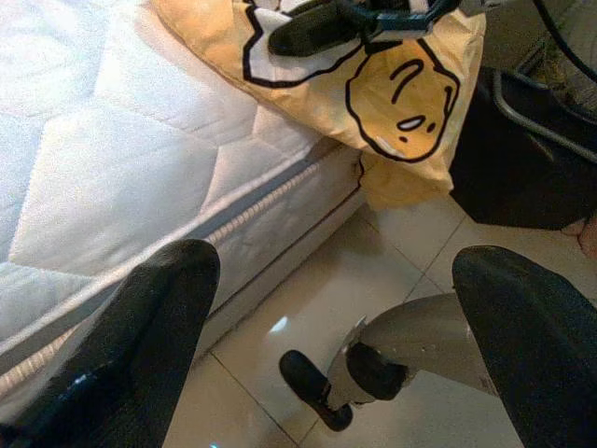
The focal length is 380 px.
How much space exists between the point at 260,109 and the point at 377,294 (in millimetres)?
682

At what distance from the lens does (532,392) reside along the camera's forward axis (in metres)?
0.07

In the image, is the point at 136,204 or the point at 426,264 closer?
the point at 136,204

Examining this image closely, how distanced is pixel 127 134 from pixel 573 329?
0.26 m

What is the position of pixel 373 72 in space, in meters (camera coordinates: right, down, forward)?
(0.068, -0.146, 0.360)

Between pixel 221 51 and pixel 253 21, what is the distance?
3.2cm

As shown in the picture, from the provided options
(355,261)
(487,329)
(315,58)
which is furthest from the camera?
(355,261)

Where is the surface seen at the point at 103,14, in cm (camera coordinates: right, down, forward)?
(-14.6, -15.5, 27.7)

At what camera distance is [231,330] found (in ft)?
2.52

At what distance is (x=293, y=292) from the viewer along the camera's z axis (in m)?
0.85

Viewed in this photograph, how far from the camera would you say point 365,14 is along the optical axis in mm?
241

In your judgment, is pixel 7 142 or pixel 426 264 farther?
pixel 426 264

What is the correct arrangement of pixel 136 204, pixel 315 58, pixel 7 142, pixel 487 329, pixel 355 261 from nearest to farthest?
pixel 487 329 → pixel 7 142 → pixel 136 204 → pixel 315 58 → pixel 355 261

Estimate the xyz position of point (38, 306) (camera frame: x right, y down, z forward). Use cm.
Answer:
(-15.0, 4.6, 21.6)

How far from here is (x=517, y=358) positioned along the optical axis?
75 mm

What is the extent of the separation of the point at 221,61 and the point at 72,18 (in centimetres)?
10.4

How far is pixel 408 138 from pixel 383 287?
0.60m

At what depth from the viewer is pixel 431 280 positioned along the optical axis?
984 mm

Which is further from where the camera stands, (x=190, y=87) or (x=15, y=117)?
(x=190, y=87)

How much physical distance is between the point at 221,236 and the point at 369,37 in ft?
0.64

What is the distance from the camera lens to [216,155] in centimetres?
29.8

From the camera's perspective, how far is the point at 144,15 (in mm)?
290

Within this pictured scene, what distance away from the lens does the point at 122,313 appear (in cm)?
6.6
